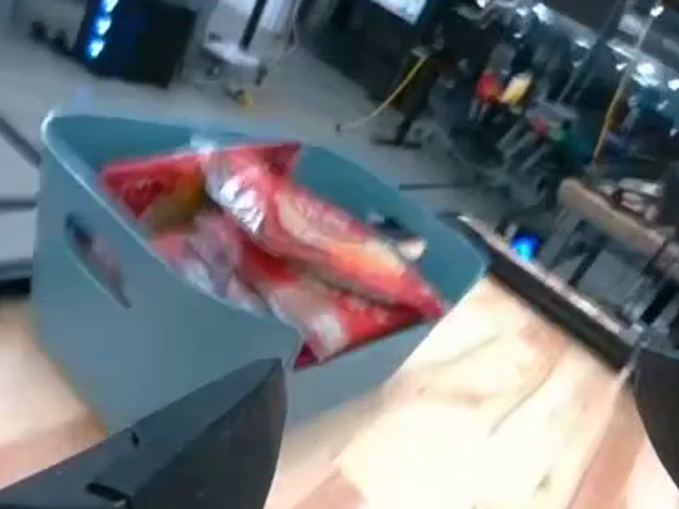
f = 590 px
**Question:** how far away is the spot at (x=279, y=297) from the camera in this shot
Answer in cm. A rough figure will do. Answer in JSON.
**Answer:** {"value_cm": 34}

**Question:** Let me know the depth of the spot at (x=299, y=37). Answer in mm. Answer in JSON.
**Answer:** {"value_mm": 4509}

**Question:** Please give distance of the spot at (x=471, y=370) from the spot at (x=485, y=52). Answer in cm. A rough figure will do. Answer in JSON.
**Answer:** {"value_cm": 364}

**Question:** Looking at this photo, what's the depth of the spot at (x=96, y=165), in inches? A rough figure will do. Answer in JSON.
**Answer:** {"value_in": 14}

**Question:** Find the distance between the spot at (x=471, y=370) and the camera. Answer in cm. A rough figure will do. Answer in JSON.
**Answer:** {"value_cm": 59}

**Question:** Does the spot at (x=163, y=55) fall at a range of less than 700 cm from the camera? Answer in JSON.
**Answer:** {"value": true}

